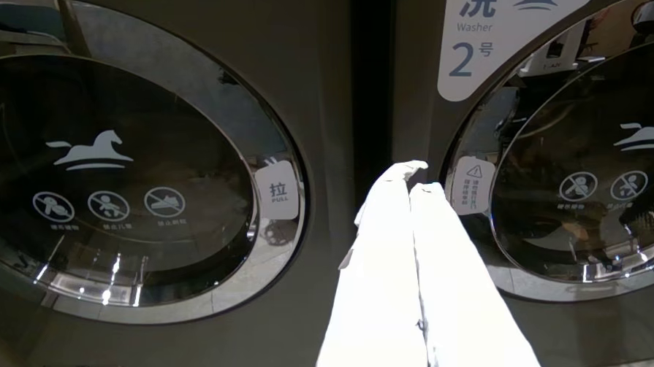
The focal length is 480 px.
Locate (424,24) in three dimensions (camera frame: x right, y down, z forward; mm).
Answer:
(104, -173, 526)

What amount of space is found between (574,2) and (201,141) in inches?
18.19

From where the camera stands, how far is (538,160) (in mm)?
644

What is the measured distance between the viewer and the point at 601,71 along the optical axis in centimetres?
55.4

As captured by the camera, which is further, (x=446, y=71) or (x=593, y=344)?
(x=593, y=344)

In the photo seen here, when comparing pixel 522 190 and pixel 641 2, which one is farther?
pixel 522 190

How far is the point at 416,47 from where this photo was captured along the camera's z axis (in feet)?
1.798

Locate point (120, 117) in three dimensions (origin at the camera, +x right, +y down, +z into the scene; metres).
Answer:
(-0.254, -0.080, 0.607)

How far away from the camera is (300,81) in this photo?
0.573 metres

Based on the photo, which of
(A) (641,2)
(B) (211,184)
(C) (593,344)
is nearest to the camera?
(A) (641,2)

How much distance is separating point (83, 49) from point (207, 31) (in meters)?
0.136

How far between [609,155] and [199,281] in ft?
2.179

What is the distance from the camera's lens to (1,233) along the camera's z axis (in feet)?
2.397

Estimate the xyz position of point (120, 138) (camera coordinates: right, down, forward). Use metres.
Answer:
(-0.263, -0.056, 0.626)

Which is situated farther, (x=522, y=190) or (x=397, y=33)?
(x=522, y=190)

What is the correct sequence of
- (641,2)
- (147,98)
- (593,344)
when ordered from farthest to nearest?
1. (593,344)
2. (147,98)
3. (641,2)

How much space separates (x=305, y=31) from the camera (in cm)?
53.2

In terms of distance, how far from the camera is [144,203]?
27.31 inches

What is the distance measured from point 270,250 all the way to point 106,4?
0.407 meters

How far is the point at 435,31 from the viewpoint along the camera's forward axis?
525 mm

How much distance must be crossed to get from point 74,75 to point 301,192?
30.5 cm

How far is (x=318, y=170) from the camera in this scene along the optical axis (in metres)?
0.671

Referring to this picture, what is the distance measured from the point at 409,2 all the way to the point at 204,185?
362mm
